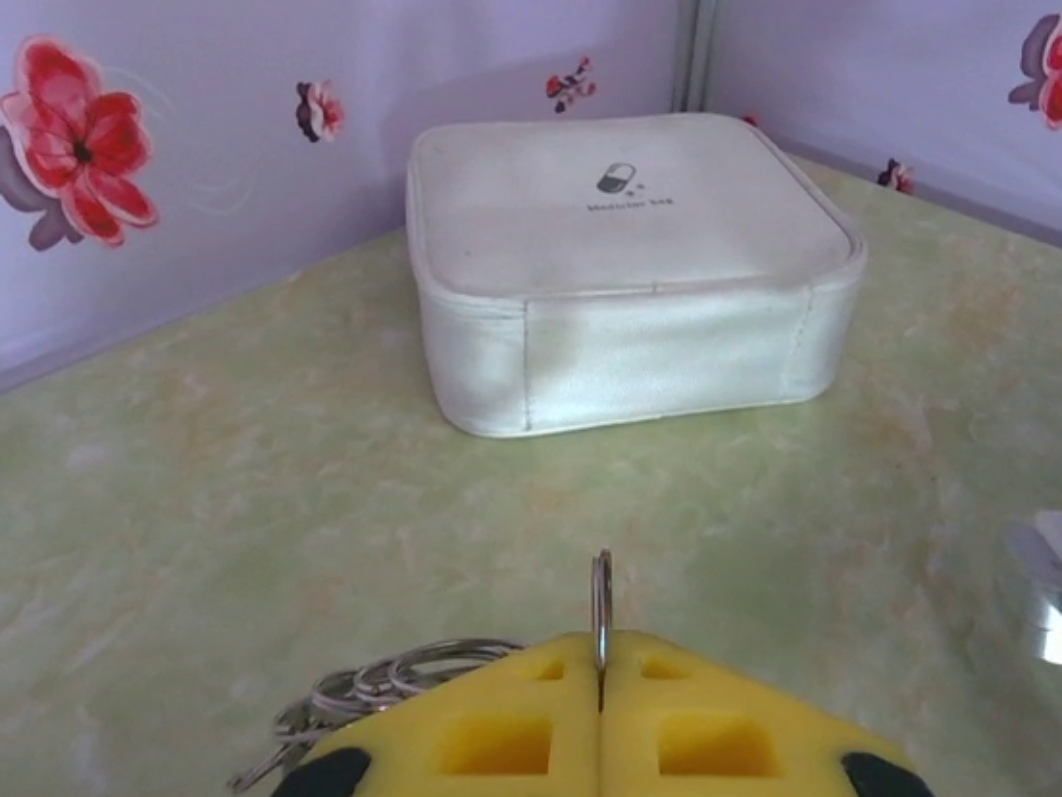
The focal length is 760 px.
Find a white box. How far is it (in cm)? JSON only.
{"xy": [616, 272], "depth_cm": 39.8}
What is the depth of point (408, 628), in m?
0.34
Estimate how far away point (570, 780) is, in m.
0.06
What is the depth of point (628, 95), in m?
0.79
